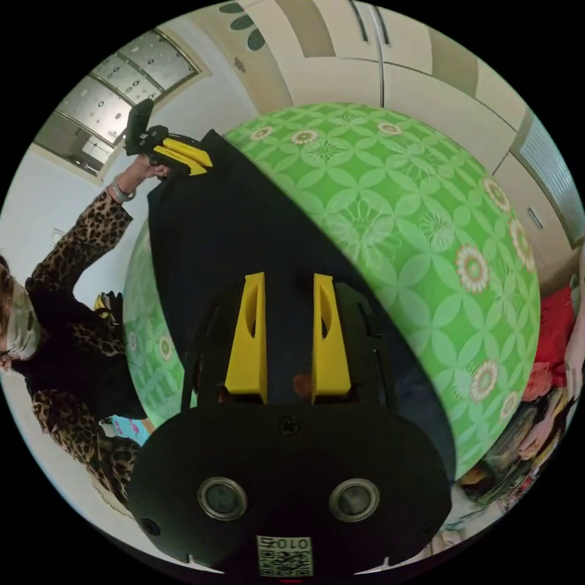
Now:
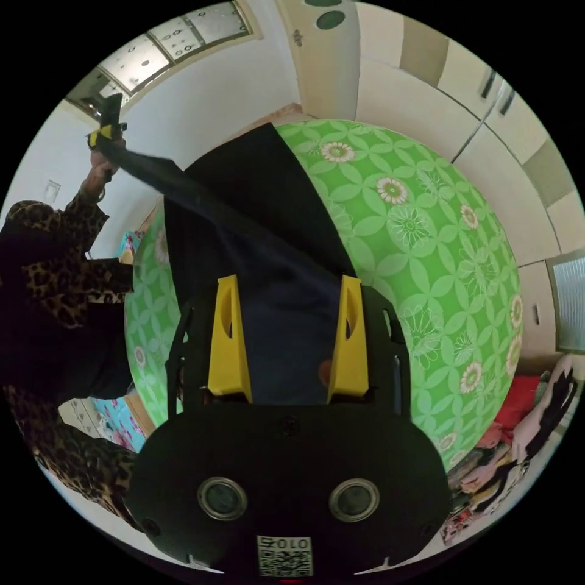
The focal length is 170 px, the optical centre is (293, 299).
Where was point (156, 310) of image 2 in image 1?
[143, 291]
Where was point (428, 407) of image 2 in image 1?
[426, 316]
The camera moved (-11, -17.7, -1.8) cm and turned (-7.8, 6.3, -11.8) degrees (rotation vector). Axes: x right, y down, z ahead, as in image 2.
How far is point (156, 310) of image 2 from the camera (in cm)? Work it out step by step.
Match in image 1: (143, 291)
Lens distortion: too large to triangulate
Depth by eye ≈ 31.5 cm
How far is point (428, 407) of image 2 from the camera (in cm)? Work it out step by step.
Match in image 1: (426, 316)
Lens distortion: too large to triangulate
Depth by eye ≈ 22.5 cm
